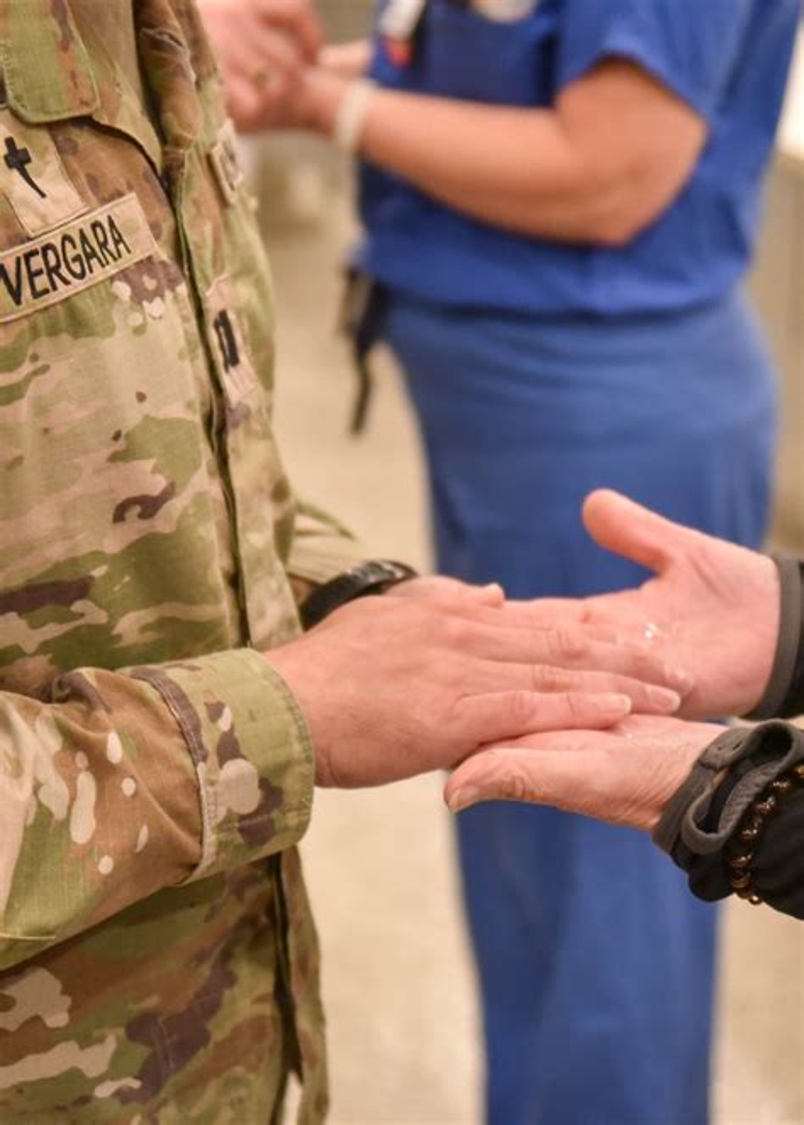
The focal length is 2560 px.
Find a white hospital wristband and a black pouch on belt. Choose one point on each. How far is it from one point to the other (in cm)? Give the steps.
White hospital wristband: pixel (353, 114), depth ≈ 200.7 cm
Black pouch on belt: pixel (362, 335), depth ≈ 213.5 cm
Offset in the image plane ≈ 16.2 cm
Depth offset = 213.5 - 200.7 = 12.8 cm
Straight-line distance = sqrt(offset in the image plane^2 + depth offset^2) = sqrt(16.2^2 + 12.8^2) = 20.6 cm
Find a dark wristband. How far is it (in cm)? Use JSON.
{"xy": [353, 587], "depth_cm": 149.6}
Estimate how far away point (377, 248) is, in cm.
208.0
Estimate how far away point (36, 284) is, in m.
1.261
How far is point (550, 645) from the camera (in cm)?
143.7
